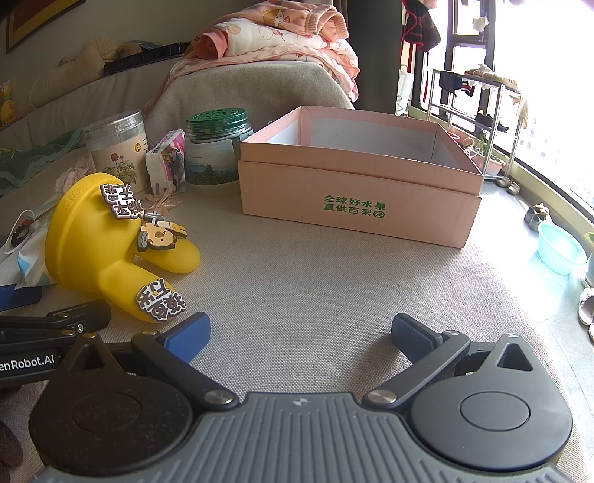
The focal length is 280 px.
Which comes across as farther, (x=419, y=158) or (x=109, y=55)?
(x=109, y=55)

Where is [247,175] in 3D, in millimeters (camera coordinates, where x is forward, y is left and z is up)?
(220, 43, 62)

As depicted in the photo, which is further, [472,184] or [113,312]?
[472,184]

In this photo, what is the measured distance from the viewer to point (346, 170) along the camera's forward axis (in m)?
0.197

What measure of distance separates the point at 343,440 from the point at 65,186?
36.4cm

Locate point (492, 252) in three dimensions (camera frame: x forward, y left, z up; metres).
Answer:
(0.205, -0.173, -0.001)

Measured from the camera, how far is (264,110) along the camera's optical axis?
38.2cm

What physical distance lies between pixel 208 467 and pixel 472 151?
7.542ft

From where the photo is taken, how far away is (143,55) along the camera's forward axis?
0.723 meters

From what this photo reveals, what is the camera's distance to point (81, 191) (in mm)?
121

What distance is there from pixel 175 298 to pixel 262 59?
402 millimetres

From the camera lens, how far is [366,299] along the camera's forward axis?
0.555ft

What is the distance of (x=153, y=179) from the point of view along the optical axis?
261 millimetres

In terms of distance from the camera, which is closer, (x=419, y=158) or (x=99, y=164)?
(x=99, y=164)

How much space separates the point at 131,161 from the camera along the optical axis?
0.249 metres

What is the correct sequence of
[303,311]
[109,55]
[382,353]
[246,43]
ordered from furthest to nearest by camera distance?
[109,55] → [246,43] → [303,311] → [382,353]

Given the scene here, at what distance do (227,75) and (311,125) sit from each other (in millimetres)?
154

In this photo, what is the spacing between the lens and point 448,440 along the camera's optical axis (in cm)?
3.9

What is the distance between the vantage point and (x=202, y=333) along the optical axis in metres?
0.120

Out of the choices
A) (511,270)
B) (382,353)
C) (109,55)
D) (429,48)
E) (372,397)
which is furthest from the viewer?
(429,48)

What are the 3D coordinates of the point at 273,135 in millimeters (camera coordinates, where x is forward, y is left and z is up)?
(267, 28, 118)

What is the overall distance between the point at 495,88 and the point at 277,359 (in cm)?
220.0
